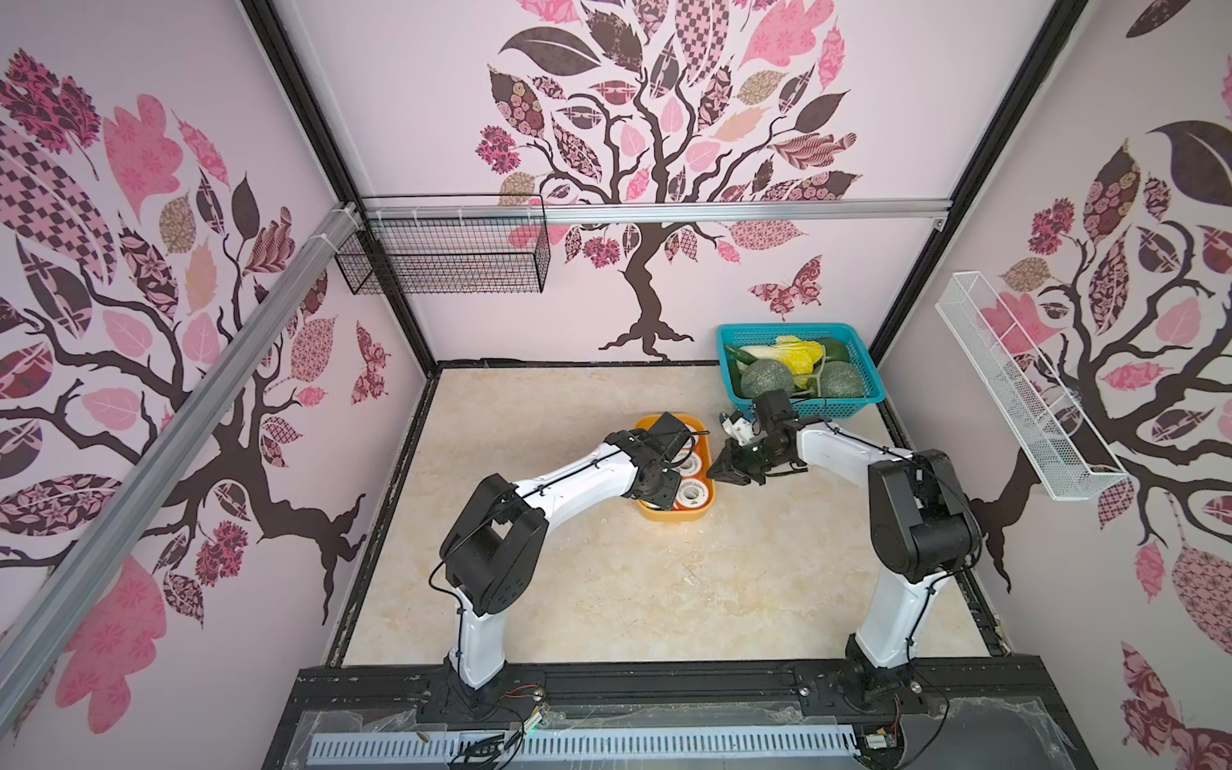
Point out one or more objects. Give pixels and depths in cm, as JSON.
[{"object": "white slotted cable duct", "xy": [729, 742], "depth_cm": 71.6}, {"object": "black base rail", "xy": [949, 715], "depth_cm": 72.8}, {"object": "teal plastic basket", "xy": [731, 334], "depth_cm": 118.3}]
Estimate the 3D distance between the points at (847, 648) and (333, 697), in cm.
82.3
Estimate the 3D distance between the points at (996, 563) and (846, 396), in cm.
41.1
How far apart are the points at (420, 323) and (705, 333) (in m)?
0.73
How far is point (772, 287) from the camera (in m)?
1.13
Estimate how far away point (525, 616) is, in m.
0.84
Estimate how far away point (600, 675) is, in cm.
78.2
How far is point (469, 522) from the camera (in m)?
0.51
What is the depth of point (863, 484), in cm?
59.2
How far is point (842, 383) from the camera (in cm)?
103.9
